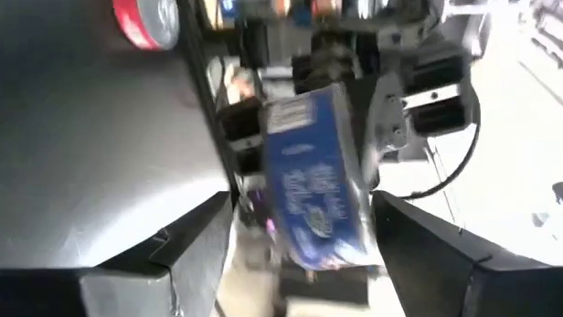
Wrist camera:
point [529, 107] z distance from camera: 327.1 cm
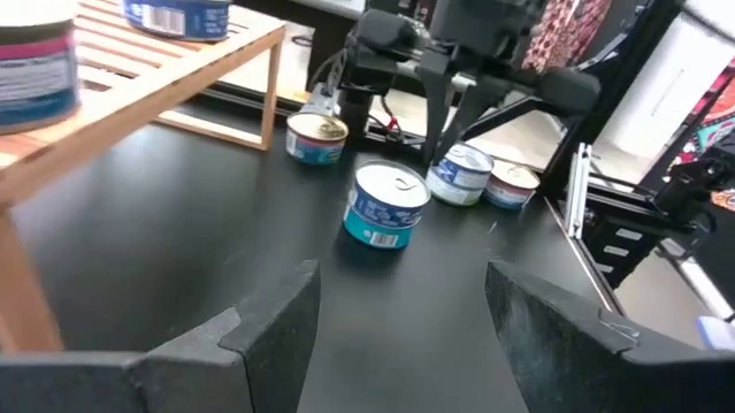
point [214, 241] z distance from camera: 36.3 cm
